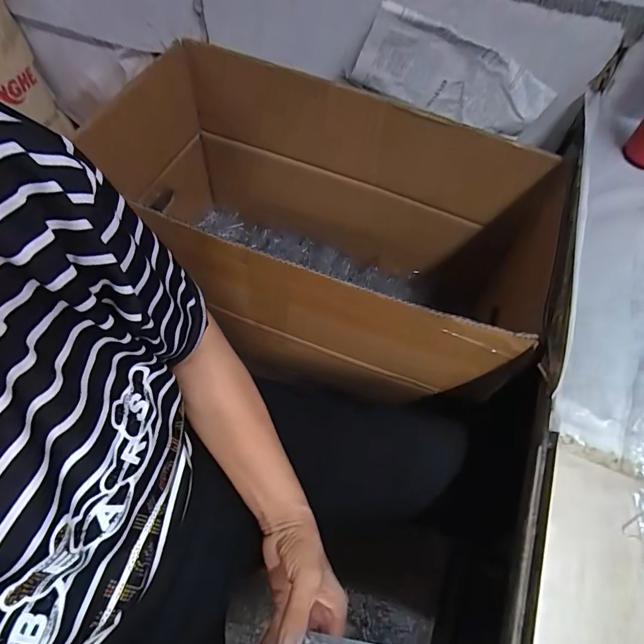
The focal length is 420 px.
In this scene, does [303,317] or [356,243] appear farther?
[356,243]

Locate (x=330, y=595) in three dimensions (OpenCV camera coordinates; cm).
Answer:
(0.8, 24.4, 36.3)

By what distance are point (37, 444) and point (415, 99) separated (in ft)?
2.289

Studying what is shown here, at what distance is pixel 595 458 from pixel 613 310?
0.553 ft

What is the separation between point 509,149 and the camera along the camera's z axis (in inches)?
24.46

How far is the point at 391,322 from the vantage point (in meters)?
0.469

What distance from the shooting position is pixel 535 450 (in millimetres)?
363

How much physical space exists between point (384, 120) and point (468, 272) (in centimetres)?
31.4

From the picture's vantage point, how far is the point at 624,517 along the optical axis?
1.044 feet

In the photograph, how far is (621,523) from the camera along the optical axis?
316 millimetres

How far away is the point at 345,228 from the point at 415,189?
0.558 feet

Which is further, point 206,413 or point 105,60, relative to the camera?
point 105,60

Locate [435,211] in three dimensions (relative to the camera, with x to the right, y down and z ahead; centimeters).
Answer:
(20.2, -19.5, 74.9)

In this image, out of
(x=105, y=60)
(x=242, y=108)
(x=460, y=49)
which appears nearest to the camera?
(x=460, y=49)

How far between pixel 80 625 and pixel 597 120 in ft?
2.739

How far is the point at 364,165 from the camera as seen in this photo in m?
0.722

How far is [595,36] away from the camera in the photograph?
57.4 cm

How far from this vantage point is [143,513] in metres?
0.304

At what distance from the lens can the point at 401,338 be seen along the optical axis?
48.5cm

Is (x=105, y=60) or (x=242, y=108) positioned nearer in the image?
(x=242, y=108)

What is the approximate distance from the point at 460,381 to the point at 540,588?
255 millimetres

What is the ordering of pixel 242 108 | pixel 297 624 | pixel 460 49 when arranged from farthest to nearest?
pixel 242 108 > pixel 460 49 > pixel 297 624

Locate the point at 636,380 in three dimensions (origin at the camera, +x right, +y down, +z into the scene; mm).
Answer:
(289, 54, 380)
